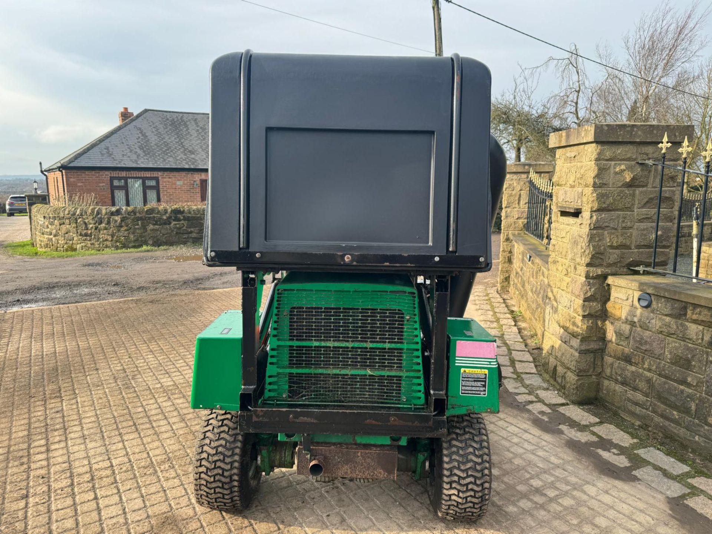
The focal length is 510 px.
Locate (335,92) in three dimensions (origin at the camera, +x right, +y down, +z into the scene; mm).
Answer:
(-110, -912, 2654)

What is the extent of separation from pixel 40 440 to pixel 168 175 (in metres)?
23.3

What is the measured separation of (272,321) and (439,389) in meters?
1.04

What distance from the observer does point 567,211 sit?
518cm

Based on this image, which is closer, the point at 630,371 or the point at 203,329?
the point at 630,371

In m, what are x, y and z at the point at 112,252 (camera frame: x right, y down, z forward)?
(-7.98, -0.47, 16.64)

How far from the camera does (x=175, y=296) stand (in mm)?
10148

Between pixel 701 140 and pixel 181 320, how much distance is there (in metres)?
21.8

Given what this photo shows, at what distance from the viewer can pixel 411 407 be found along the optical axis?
296cm

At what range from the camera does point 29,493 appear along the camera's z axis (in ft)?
11.3

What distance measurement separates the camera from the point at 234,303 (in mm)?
9430

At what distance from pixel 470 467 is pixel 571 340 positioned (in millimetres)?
2552

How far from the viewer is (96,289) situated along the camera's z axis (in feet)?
35.8

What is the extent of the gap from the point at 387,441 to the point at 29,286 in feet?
36.2

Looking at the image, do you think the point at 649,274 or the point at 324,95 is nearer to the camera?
the point at 324,95

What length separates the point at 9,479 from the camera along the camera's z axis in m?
3.63

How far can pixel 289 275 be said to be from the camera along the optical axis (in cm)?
323

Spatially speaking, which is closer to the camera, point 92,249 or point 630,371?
point 630,371

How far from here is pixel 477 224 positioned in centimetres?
266

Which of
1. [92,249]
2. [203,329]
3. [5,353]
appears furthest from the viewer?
[92,249]

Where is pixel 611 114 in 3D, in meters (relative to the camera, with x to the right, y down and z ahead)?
(12.09, -7.23, 24.00)

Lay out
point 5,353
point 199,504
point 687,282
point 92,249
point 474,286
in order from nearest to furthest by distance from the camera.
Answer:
point 199,504 < point 687,282 < point 5,353 < point 474,286 < point 92,249

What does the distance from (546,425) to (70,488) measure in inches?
150
